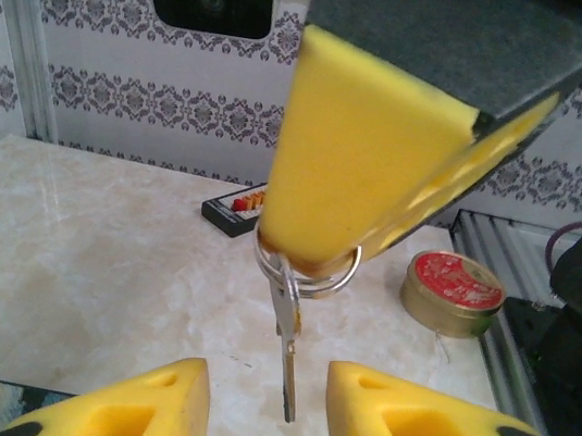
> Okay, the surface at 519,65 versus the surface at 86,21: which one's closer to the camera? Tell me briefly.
The surface at 519,65, by the look of it.
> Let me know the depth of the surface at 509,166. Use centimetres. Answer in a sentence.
It's roughly 64.4 cm from the lens.
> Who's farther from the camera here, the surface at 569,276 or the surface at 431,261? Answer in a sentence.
The surface at 431,261 is further away.
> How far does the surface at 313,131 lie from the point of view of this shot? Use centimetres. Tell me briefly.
Approximately 7.4 cm.
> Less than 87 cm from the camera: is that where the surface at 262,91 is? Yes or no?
yes
